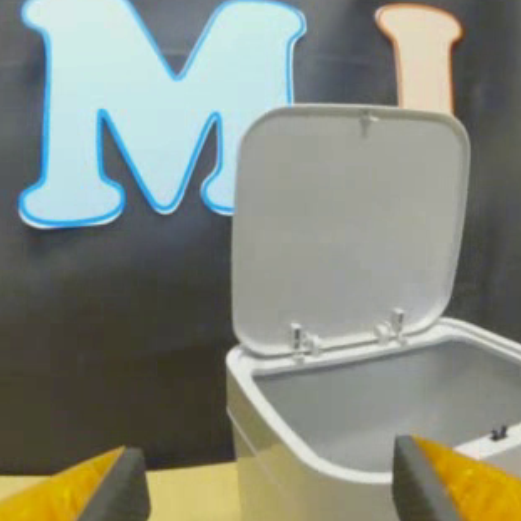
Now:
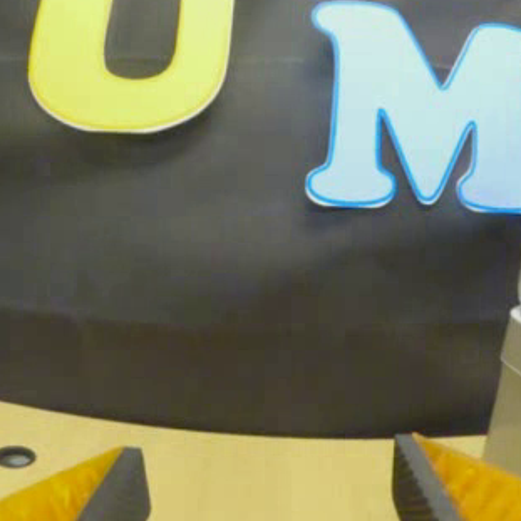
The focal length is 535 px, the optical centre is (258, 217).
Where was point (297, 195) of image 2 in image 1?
[13, 218]
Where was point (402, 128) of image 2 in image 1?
[129, 129]
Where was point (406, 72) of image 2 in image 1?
[132, 65]
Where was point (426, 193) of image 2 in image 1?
[163, 201]
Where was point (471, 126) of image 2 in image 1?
[215, 118]
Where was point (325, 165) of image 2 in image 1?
[41, 180]
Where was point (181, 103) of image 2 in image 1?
out of view
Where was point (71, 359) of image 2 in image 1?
out of view
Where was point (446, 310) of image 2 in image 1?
[207, 332]
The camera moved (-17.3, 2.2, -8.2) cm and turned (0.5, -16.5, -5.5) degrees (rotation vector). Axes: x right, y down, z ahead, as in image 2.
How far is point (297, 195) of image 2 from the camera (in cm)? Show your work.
Same point in image 1: (13, 218)
Lens distortion: too large to triangulate
Depth by eye ≈ 76.9 cm
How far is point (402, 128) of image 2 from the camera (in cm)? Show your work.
Same point in image 1: (129, 129)
Lens distortion: too large to triangulate
Depth by eye ≈ 77.0 cm
